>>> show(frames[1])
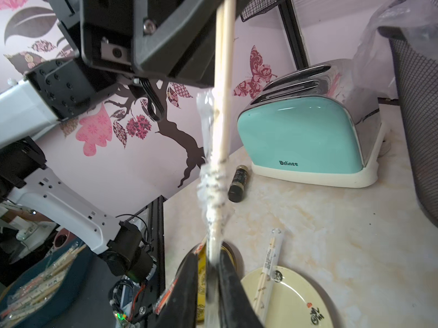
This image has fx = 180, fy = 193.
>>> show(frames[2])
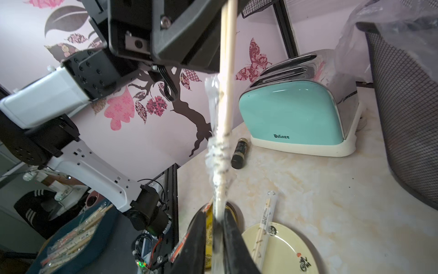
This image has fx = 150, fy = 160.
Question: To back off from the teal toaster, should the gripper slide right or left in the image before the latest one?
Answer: left

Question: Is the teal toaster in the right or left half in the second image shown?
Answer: right

